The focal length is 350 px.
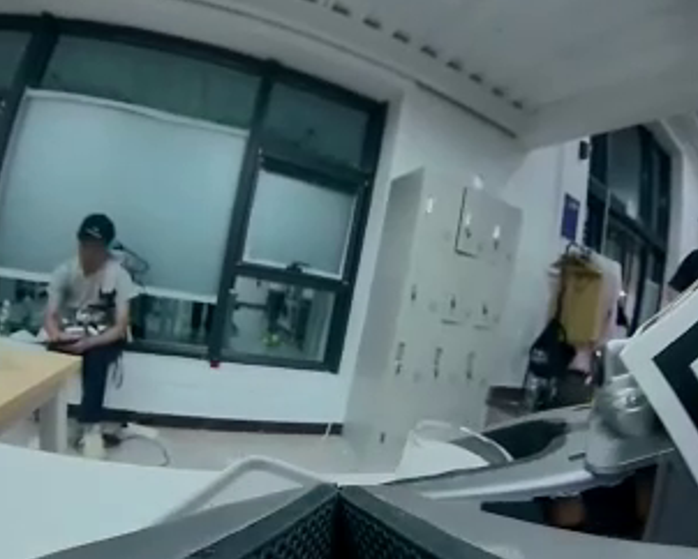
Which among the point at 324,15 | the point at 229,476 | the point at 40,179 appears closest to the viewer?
the point at 229,476

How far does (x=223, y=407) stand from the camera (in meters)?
2.037

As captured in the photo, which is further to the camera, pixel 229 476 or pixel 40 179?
pixel 40 179

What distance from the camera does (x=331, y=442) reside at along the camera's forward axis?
218.4cm

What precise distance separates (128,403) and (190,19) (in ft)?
7.993

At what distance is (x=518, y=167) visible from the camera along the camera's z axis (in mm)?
2883

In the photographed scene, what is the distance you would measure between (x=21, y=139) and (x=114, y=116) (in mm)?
639

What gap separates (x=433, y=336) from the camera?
2075 millimetres

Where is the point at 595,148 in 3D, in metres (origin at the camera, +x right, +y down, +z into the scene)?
(3.084, -1.692, 3.848)

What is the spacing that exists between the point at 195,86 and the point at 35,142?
1.123m

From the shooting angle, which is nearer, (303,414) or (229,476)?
(229,476)

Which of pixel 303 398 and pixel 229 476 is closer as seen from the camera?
pixel 229 476

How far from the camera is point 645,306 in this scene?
465.8 cm

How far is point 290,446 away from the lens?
198.1cm

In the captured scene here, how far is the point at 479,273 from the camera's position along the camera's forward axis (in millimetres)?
2193

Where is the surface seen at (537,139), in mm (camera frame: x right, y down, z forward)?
(1585, -1201, 2715)

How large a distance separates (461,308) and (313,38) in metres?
2.004

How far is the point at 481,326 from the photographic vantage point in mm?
2222

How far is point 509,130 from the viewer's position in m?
2.762

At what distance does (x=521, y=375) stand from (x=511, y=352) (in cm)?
27.7

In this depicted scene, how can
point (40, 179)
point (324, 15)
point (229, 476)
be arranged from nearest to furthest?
point (229, 476), point (40, 179), point (324, 15)

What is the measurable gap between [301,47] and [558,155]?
2555 mm

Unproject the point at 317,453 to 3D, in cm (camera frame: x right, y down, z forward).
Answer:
(-18.5, 106.4, 196.3)
